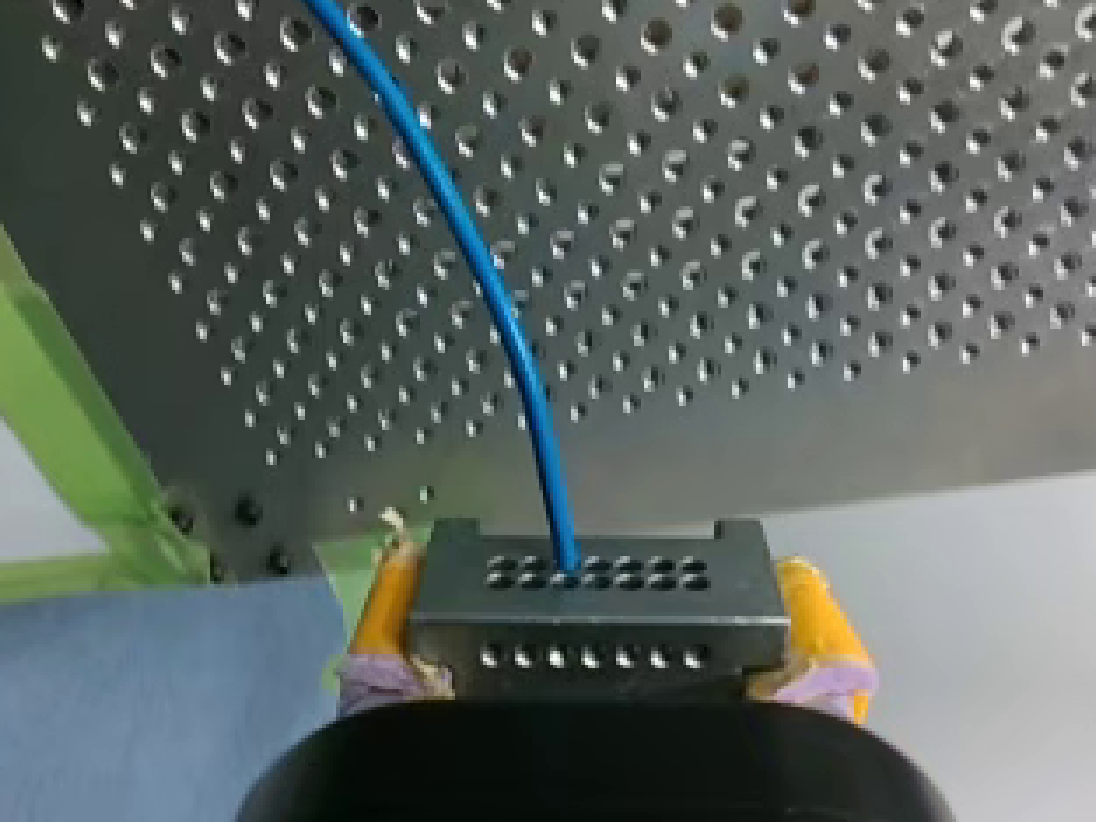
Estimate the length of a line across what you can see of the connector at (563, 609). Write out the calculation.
Real size ≈ 4.4 cm
Opposite edges: (411, 607), (786, 612)
Size in pixels = sqrt((786 - 411)^2 + (612 - 607)^2) = 375 px
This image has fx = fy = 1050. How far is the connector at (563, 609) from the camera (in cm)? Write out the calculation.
Distance = focal length * real size / size in pixels = 1050 * 4.4 / 375 = 12.3 cm
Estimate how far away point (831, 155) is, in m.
0.32
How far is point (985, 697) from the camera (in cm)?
51.1
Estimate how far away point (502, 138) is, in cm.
32.0
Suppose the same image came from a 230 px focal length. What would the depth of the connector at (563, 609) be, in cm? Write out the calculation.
Distance = focal length * real size / size in pixels = 230 * 4.4 / 375 = 2.7 cm
